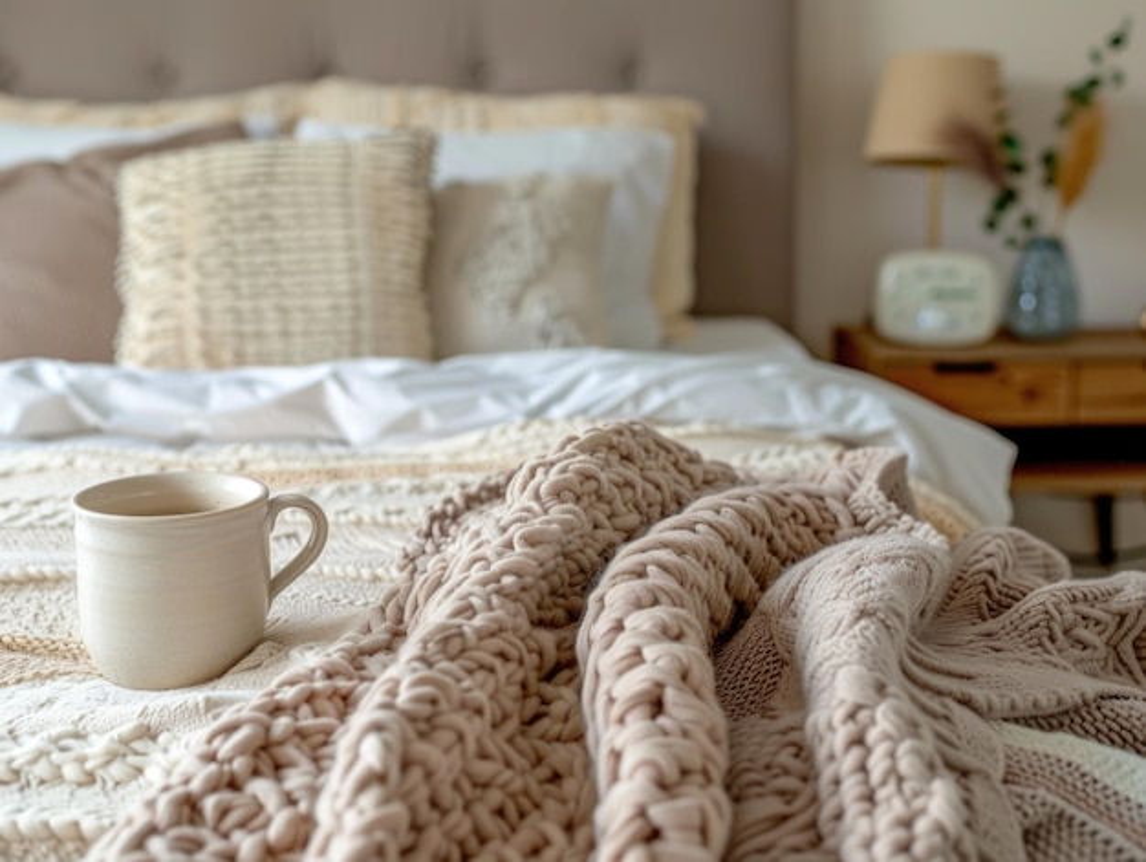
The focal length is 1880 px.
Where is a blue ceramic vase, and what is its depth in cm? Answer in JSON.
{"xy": [1042, 291], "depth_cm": 302.2}
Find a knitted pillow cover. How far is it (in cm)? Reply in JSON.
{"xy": [277, 251], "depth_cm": 243.5}
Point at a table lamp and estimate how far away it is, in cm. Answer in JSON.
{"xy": [934, 147], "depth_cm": 293.2}
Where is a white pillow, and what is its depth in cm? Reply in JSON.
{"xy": [581, 158], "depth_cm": 273.8}
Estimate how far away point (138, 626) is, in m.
1.605
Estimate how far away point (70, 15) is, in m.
2.979
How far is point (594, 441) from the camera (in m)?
1.640
